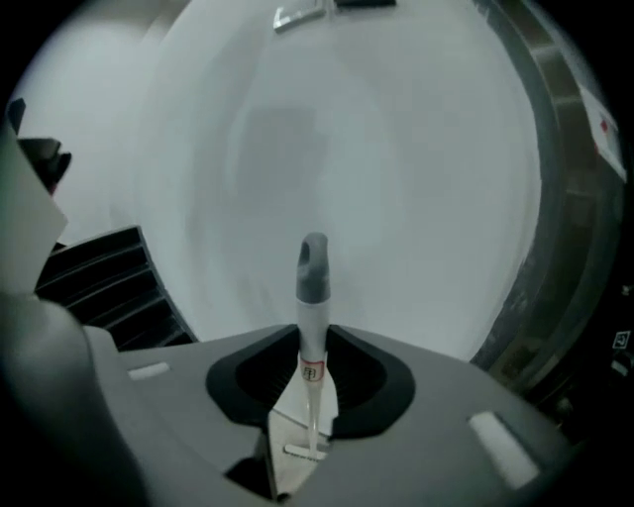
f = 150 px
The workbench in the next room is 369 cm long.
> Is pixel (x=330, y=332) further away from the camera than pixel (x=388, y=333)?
no
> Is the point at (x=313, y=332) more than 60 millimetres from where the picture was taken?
yes
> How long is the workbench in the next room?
369 cm
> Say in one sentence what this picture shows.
A wide-angle view past a grey gripper shows a marker-like object with a grey cap held over a smooth pale surface.
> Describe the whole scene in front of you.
Your grey and black gripper is at the bottom of a fisheye view, with a slim grey-and-white object like a marker between its jaws. Beyond it is a large, mostly empty whitish surface with a dark band curving along the right side. A black ridged object sits at the left, and two small items are partly visible at the top edge.
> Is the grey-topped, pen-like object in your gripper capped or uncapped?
It looks capped.
